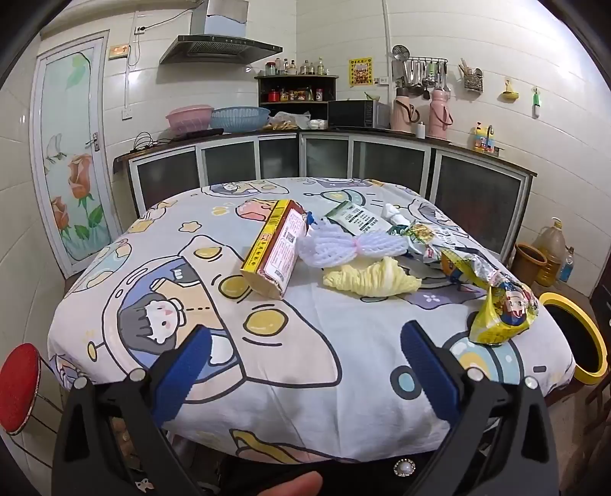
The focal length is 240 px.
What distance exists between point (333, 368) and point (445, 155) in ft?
4.725

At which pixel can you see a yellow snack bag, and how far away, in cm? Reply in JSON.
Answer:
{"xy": [500, 312], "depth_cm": 19.5}

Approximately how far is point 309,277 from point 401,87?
76.96 inches

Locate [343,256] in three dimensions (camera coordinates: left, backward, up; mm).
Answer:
(-45, -284, 4)

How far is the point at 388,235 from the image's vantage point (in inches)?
12.43

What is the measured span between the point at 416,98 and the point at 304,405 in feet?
7.120

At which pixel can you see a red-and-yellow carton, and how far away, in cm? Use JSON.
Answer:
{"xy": [276, 248], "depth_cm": 26.4}

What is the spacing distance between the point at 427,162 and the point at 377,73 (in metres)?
1.157

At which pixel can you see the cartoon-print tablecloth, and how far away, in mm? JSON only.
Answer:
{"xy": [313, 343], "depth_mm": 211}

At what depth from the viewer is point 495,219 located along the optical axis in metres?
1.067

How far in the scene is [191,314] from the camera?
0.809 ft

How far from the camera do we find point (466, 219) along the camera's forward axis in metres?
1.214

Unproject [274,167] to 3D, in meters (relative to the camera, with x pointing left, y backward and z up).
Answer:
(0.262, -1.844, 0.769)

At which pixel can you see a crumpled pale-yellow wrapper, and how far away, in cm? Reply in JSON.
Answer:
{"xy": [372, 280], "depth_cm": 26.9}

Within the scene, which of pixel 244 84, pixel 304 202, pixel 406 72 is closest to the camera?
pixel 304 202

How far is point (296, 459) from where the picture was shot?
0.494 ft

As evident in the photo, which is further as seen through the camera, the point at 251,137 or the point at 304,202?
the point at 251,137

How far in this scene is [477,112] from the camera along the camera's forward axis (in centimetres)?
117.9

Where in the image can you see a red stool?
[19,385]

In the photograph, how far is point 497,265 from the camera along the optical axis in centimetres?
34.2

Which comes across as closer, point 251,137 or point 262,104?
point 251,137

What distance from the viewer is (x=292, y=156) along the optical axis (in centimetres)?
190.6

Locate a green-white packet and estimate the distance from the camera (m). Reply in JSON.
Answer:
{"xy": [357, 219], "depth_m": 0.395}
